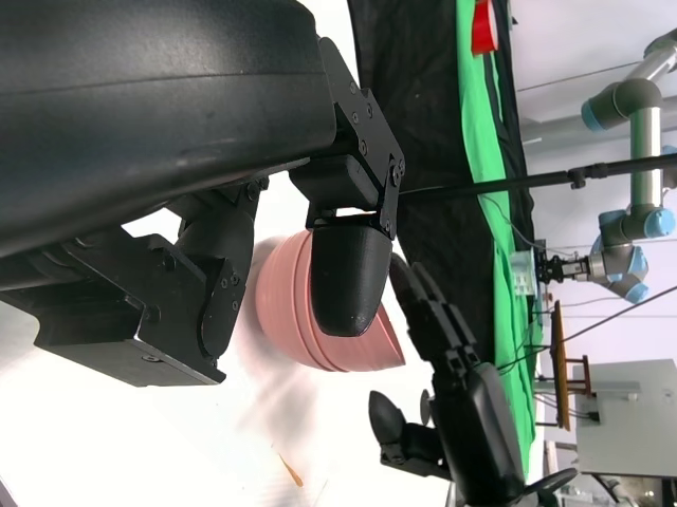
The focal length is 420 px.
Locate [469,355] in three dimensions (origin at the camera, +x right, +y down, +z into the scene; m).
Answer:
(0.089, 0.072, 0.297)

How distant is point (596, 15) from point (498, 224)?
1.830 m

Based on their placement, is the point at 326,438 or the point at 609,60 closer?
the point at 326,438

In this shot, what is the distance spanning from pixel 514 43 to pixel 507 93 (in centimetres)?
111.2

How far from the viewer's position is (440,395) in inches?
10.85

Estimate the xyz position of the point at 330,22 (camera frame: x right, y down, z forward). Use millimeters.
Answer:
(-17, -298, 537)

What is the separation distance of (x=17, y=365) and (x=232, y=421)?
15.2 centimetres

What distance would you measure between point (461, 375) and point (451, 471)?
0.222 feet

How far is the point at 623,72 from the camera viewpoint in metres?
2.222

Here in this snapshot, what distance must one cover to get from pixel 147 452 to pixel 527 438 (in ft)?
3.696

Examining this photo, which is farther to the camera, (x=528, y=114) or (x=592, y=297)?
(x=528, y=114)

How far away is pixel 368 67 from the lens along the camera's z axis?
1.023 metres

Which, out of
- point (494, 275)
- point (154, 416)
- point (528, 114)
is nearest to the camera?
point (154, 416)

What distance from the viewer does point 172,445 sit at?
0.851 feet

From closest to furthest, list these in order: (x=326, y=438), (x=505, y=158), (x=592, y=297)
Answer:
1. (x=326, y=438)
2. (x=505, y=158)
3. (x=592, y=297)

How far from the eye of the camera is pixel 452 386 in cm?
27.2

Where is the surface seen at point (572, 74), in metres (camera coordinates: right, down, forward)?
(1.268, -0.996, 2.302)

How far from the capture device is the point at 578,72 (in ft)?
7.514

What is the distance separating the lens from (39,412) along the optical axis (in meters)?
0.197

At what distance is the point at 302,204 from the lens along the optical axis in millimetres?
427

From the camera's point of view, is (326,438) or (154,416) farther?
(326,438)

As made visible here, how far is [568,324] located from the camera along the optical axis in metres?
2.129

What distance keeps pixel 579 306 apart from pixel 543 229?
1.481ft
